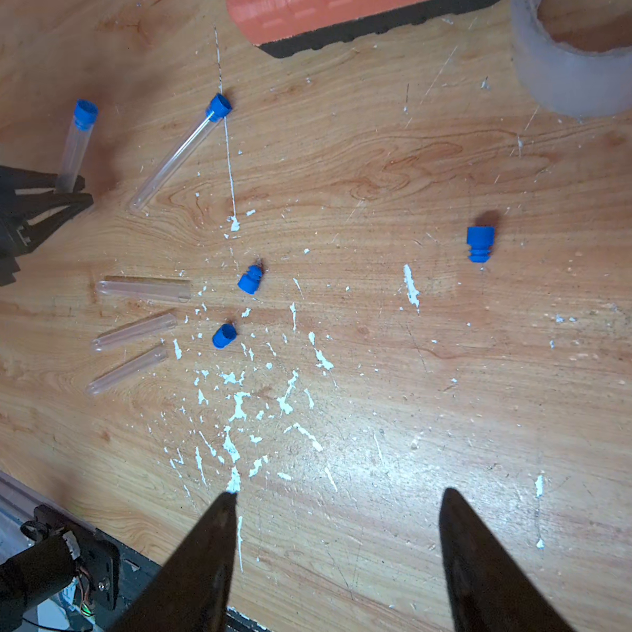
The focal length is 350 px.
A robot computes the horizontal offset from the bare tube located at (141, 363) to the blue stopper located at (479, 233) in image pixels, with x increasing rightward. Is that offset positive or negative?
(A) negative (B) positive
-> B
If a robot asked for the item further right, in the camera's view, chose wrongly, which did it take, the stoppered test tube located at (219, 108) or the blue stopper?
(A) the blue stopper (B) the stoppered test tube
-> B
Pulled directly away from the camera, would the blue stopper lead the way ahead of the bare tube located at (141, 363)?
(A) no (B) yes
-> A
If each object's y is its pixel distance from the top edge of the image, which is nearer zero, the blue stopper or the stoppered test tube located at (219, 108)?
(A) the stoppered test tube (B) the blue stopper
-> A
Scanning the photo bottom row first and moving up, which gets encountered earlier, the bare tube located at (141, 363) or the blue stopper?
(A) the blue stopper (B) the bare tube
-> B
